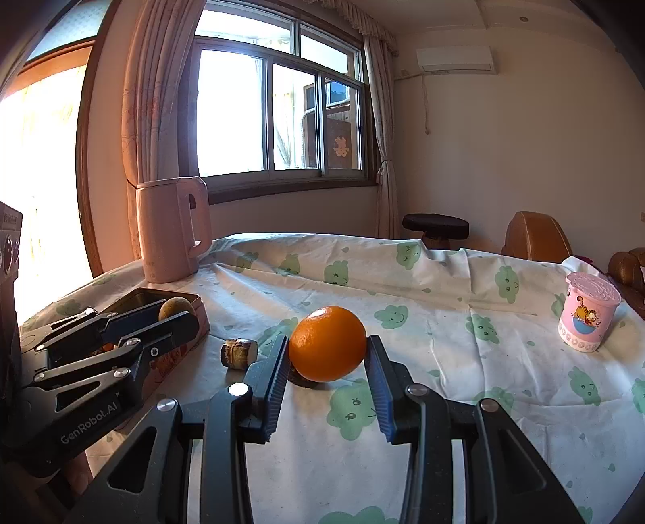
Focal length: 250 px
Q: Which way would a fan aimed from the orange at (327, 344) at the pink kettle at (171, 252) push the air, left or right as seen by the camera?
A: Left.
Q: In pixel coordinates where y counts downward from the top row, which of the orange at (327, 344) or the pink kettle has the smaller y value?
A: The pink kettle.
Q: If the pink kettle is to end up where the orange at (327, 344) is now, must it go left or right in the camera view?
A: Right.
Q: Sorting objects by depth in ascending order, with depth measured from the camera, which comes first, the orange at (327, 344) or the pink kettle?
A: The orange.
